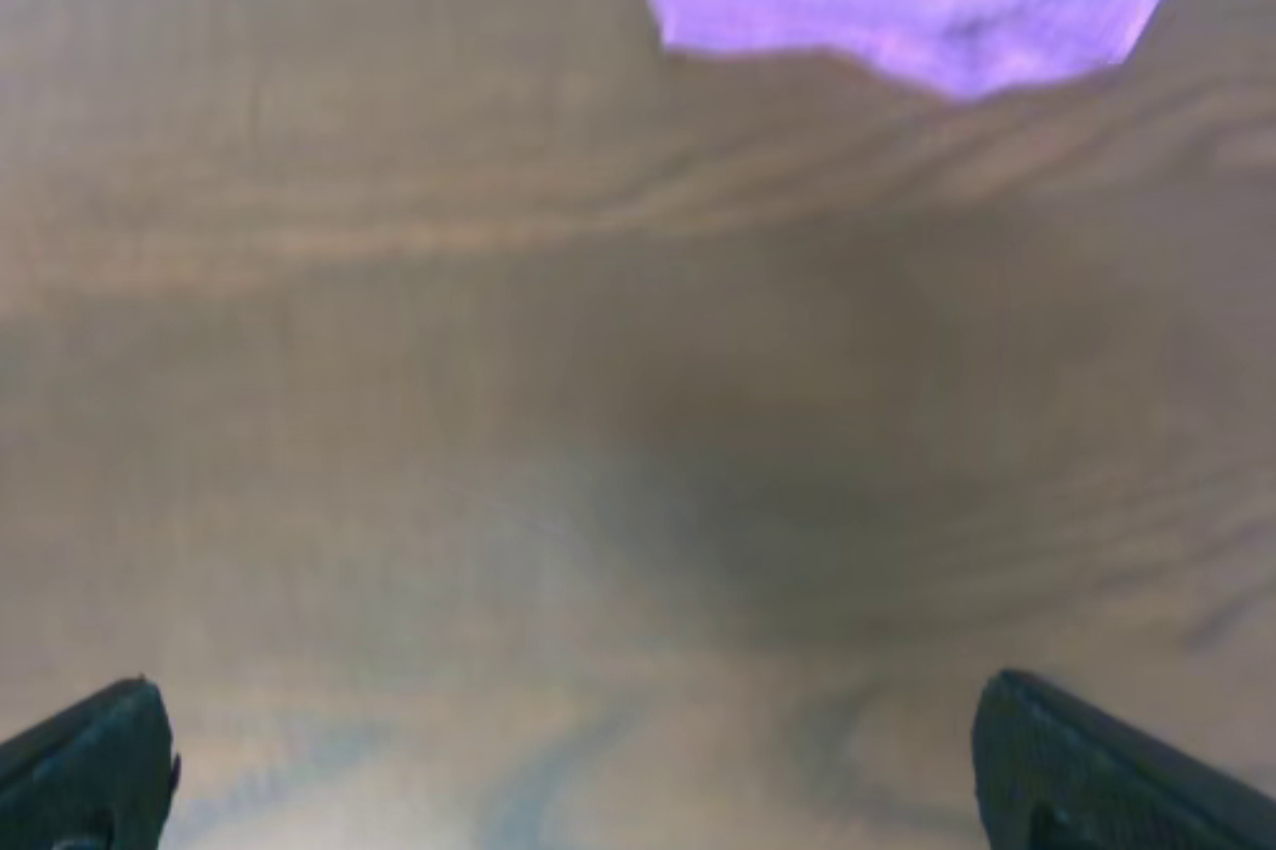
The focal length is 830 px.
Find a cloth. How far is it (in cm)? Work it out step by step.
Position in the image: (968, 37)
Edge pixels: (664, 40), (1136, 40)
Apparent size = 1136 − 664 = 472 px
Real size ≈ 18.2 cm
Depth = focal length × real size / apparent size = 830 × 18.2 / 472 = 32.0 cm
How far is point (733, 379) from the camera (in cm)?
30.3
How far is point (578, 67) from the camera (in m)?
0.36
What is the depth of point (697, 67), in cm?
36.0
